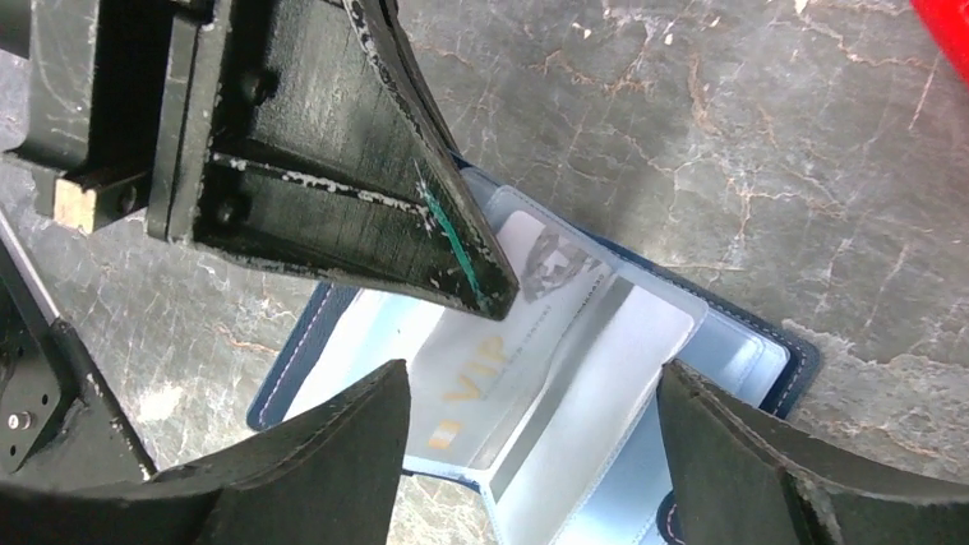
[request] Depth reading at the card holder located at (607, 532)?
a) 0.258 m
b) 0.177 m
[reply] b)
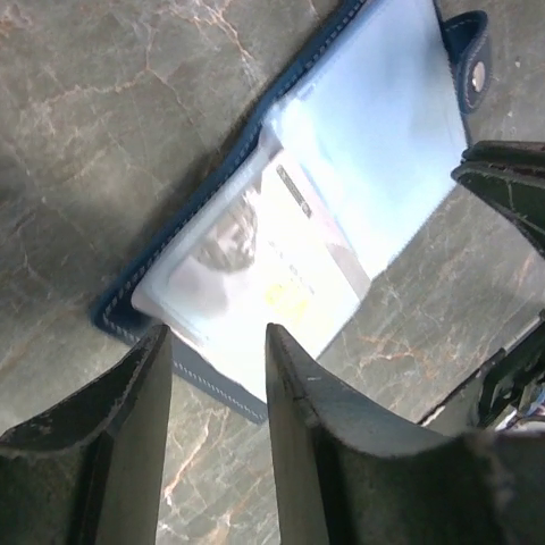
[request] Depth reading at the card holder located at (377, 25)?
a) 0.087 m
b) 0.152 m
c) 0.267 m
[reply] b)
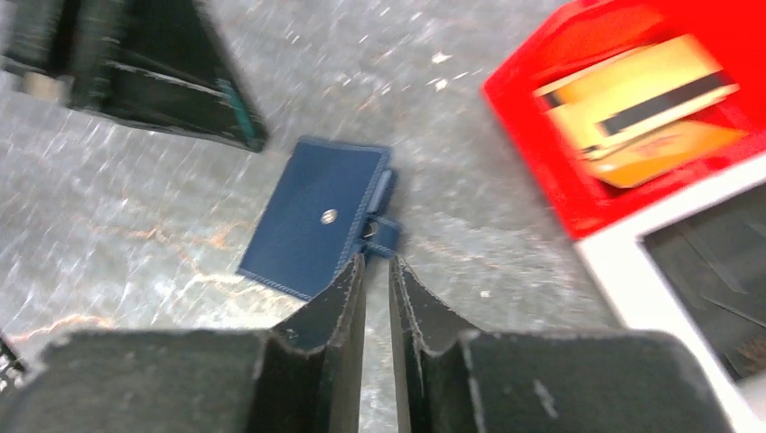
[request] Depth reading at the red tray located at (594, 29)?
a) 0.164 m
b) 0.518 m
c) 0.240 m
d) 0.353 m
[reply] c)
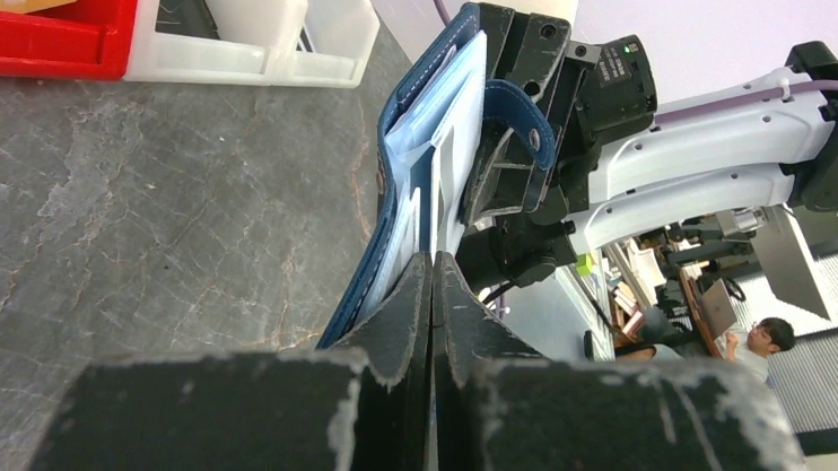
[request] Depth reading at the red tray located at (67, 42)?
a) 0.056 m
b) 0.239 m
c) 0.494 m
d) 0.116 m
[reply] b)
